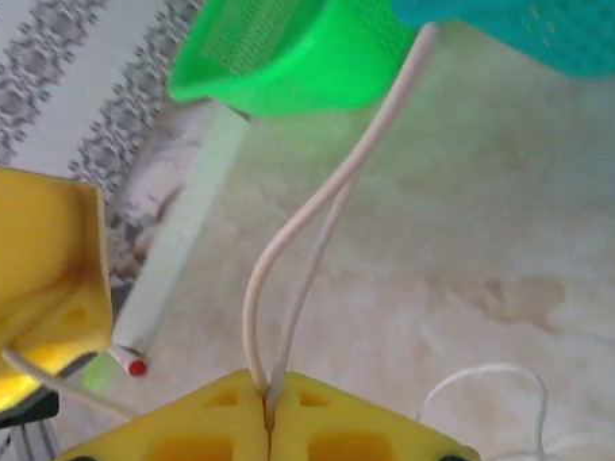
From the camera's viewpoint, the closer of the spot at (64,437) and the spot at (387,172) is the spot at (387,172).
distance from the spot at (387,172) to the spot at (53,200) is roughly 31.6 cm
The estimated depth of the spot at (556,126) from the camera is 29.0 cm.
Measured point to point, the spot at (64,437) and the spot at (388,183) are 44.0 cm apart.
